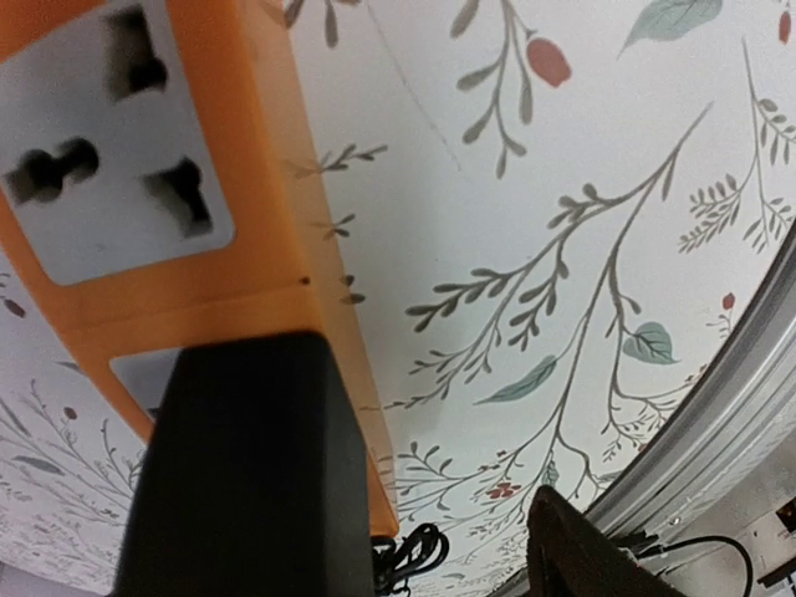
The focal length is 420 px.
Question: Counting pixel rows from the top of the image, which of the orange power strip at pixel (236, 149) or the plug at pixel (249, 473) has the higher row index?
Answer: the plug

Question: If the robot kept only the right half of the image, would the plug at pixel (249, 473) still be visible?
Answer: no

